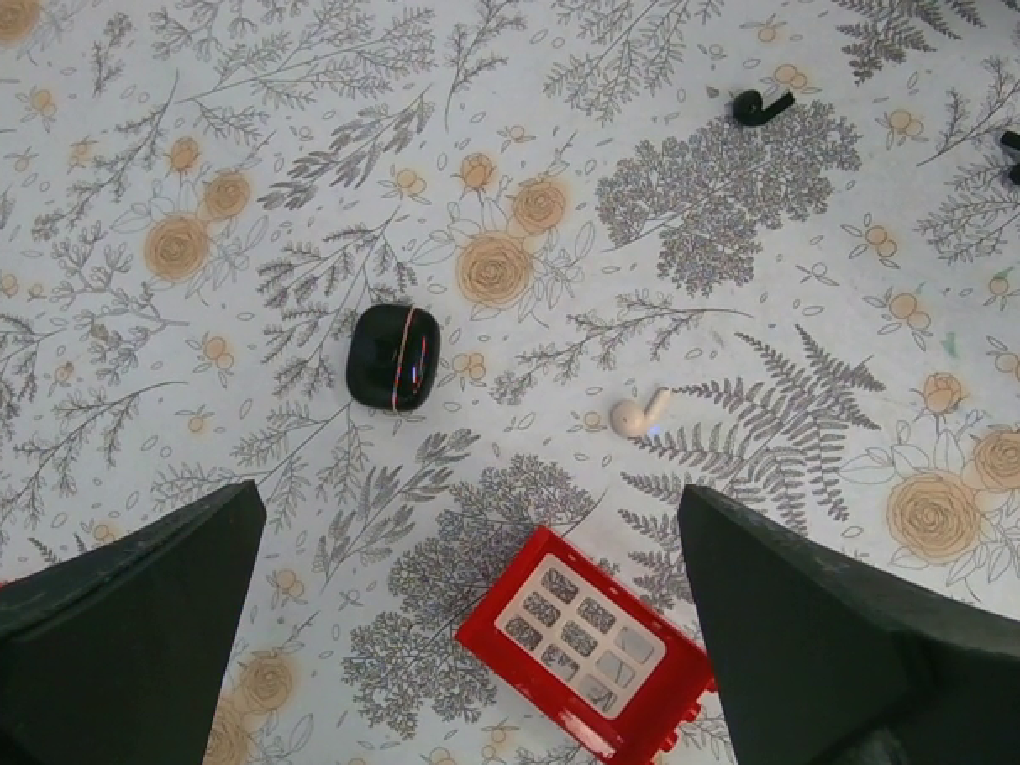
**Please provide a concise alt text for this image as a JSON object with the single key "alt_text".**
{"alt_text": "Overhead view of a black case, small earbud-like items and a red tray on a flower-printed surface, with two dark gripper fingers at the bottom."}

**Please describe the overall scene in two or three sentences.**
The photo looks down on a pale surface printed with plants and flowers, with two dark gripper fingers visible at the bottom. A glossy black rounded case, a beige earbud-like item and a black earbud-like item lie apart from one another, and another dark item is cut off at the right edge. A red tray with rectangular openings in its base sits near the gripper.

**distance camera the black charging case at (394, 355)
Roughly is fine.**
352 millimetres

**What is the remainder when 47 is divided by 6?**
The remainder is 5.

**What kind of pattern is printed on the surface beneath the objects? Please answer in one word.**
Floral

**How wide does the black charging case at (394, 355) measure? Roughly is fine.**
45 millimetres

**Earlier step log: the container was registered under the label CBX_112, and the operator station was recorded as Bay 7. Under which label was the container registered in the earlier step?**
The container was registered under the label CBX_112.

